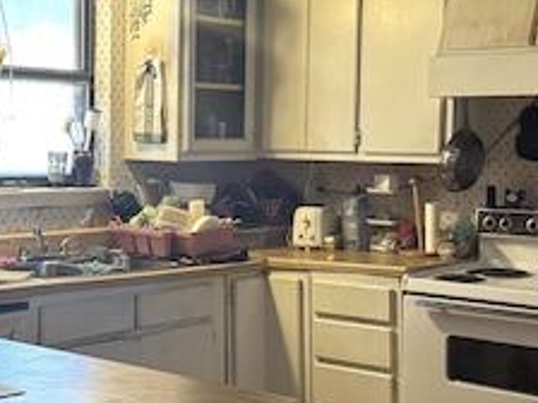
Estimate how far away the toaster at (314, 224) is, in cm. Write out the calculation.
Opposite edges: (290, 228), (338, 228)
True size ≈ 20.9 cm
Apparent size = 338 − 290 = 48 px
Focal length ≈ 1050 px
Depth = focal length × true size ÷ apparent size = 1050 × 20.9 ÷ 48 = 457.2 cm
